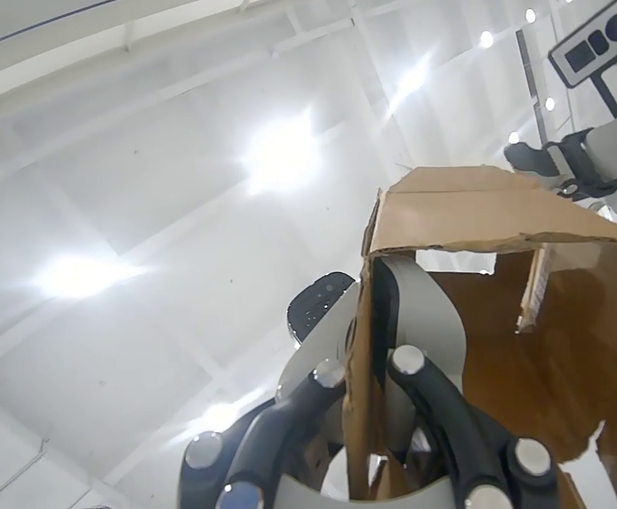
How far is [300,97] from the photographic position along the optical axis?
13.549 ft

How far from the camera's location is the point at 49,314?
3.691m

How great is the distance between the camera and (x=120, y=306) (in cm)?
393.6

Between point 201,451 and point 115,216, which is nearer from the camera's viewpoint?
point 201,451

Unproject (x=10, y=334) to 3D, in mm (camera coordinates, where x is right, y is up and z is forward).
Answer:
(-2968, -803, 3618)

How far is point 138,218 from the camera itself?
3.821 meters

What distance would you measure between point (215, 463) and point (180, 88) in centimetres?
432.4

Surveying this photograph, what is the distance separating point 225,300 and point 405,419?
4.205 metres

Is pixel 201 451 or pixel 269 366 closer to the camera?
pixel 201 451

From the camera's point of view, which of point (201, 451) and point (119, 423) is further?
point (119, 423)

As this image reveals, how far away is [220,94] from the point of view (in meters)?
3.944

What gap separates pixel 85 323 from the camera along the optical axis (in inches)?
152.12

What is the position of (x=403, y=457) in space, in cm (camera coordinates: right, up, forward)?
(2.6, -5.5, 8.5)

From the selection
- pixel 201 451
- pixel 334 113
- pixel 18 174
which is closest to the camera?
pixel 201 451

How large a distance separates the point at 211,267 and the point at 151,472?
253.7 cm

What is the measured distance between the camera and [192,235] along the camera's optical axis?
403.4 centimetres

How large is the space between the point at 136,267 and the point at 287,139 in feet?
7.218

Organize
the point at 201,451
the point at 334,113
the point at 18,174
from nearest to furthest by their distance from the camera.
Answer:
the point at 201,451, the point at 18,174, the point at 334,113

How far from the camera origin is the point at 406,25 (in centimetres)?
435.1

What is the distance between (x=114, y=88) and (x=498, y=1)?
5.188m

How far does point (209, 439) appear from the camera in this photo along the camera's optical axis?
77mm

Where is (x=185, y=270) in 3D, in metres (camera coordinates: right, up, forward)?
(-1.329, -0.195, 4.039)

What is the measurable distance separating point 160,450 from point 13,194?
311.6 centimetres
